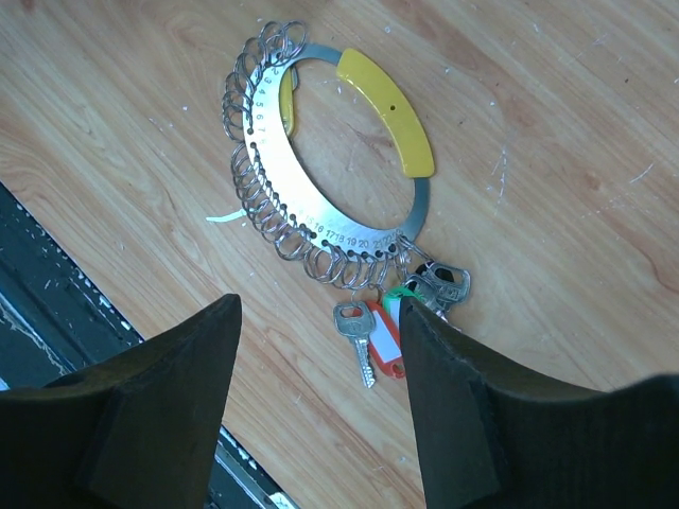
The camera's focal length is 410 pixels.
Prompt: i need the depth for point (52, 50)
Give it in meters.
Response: 0.279 m

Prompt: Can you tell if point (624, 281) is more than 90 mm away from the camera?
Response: Yep

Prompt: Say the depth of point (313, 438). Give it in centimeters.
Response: 26.1 cm

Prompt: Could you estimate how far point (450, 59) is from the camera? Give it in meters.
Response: 0.217 m

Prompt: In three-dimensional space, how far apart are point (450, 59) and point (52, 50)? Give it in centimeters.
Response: 26.4 cm

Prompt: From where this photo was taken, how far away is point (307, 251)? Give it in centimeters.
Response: 24.8 cm

